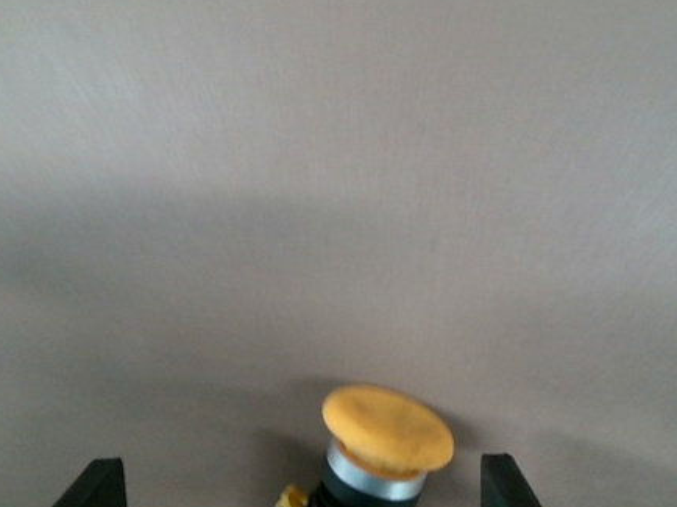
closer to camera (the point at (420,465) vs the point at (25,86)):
The point at (420,465)
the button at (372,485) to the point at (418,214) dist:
81 millimetres
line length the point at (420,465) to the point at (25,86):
177 millimetres
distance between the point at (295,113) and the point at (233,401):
96 millimetres
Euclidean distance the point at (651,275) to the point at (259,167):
124 millimetres
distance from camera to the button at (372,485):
168 millimetres
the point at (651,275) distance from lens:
178 millimetres
